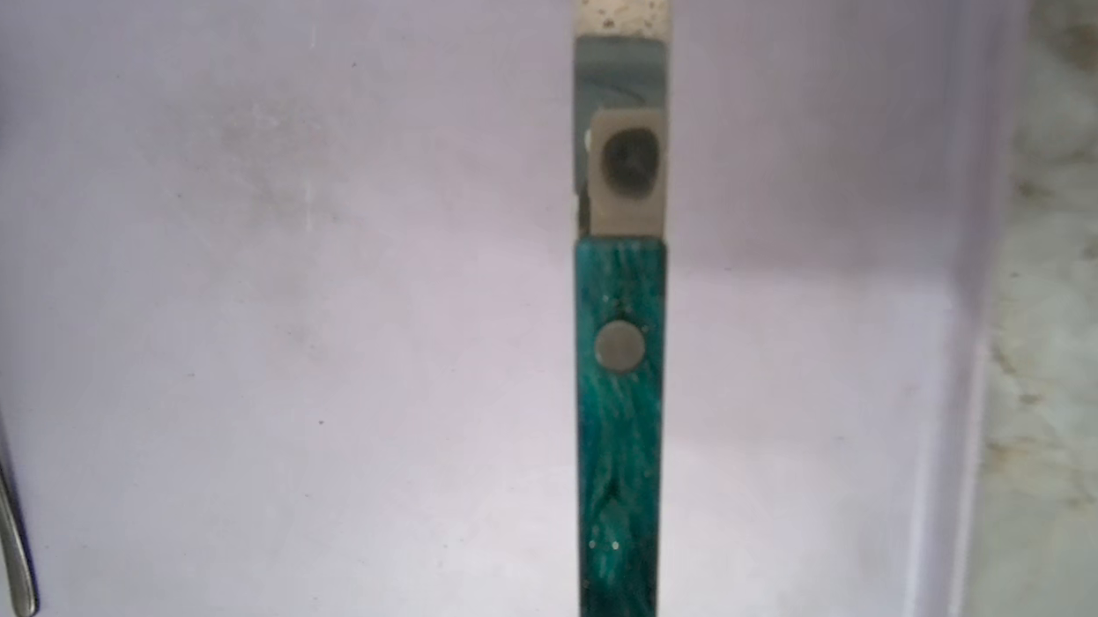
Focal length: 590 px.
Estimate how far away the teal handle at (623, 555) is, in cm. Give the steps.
Real size ≈ 1.0 cm
Opposite edges: (580, 555), (656, 555)
Size in the image = 656 - 580 = 76 px
Depth = focal length * real size / size in the image = 590 * 1.0 / 76 = 7.8 cm
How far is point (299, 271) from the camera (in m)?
0.183
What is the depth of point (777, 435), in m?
0.166
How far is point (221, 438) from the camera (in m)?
0.201
